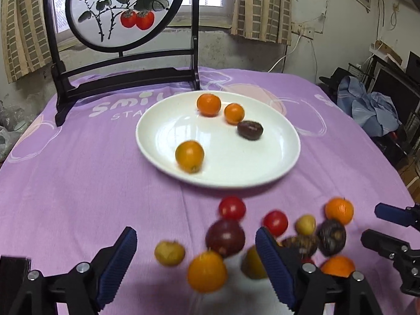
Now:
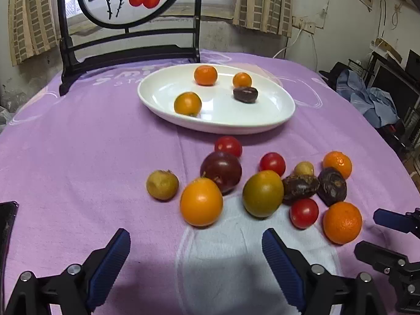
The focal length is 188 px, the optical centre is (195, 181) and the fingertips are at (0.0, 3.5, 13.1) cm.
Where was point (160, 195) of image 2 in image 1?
[168, 263]
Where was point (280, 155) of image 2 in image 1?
[283, 213]
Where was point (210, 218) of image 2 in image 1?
[215, 287]
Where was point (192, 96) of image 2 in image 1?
[193, 146]
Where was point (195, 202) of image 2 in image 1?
[202, 275]
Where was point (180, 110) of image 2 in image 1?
[182, 163]
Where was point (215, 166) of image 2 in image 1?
[220, 239]
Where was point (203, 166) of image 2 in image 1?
[208, 237]
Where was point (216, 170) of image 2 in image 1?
[221, 243]
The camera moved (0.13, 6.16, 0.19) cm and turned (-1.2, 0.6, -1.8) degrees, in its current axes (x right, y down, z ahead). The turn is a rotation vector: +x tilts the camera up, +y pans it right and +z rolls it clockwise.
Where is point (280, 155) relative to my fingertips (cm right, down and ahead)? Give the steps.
In image 1: (283, 213)
Lens distortion: too large to triangulate
Estimated depth ≈ 18.6 cm
Right of the camera ≈ 9.1 cm
Down from the camera ≈ -2.8 cm
From the fingertips = (right, down, depth) − fingertips = (9.1, -2.8, 18.6) − (0.0, 3.5, 13.1) = (9.1, -6.3, 5.5) cm
Between the fingers? no
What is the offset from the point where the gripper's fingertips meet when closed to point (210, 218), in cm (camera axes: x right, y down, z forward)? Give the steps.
In image 1: (215, 287)
Lens distortion: too large to triangulate
Estimated depth ≈ 14.4 cm
Right of the camera = (x − centre x) × depth / focal length = (210 − 195) × 14.4 / 188 = 1.1 cm
Down from the camera = (y − centre y) × depth / focal length = (218 − 181) × 14.4 / 188 = 2.8 cm
From the fingertips = (right, down, depth) − fingertips = (1.1, 2.8, 14.4) − (0.0, 3.5, 13.1) = (1.1, -0.7, 1.3) cm
Between the fingers? maybe
